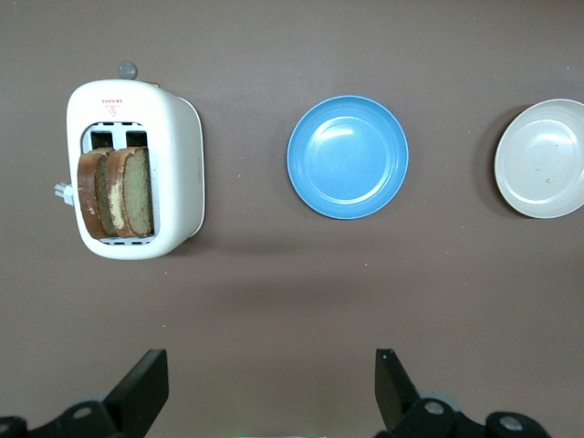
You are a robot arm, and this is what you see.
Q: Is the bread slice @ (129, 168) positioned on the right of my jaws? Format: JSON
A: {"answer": false}
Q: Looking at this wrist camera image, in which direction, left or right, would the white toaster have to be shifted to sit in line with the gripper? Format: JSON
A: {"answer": "right"}
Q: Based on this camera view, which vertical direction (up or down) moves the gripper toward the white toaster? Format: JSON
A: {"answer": "up"}
